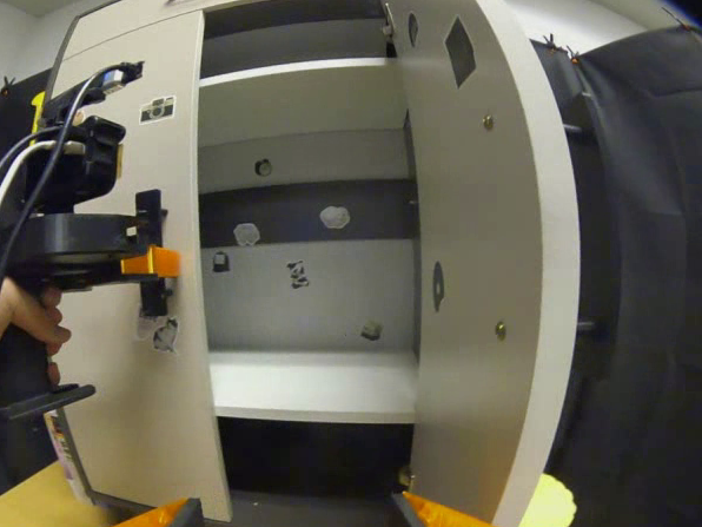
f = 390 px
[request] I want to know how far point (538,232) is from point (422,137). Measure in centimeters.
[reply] 24.1
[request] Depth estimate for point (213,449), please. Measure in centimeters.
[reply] 37.2
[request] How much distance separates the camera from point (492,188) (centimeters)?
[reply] 15.8
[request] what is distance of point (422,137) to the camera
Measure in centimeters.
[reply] 32.5
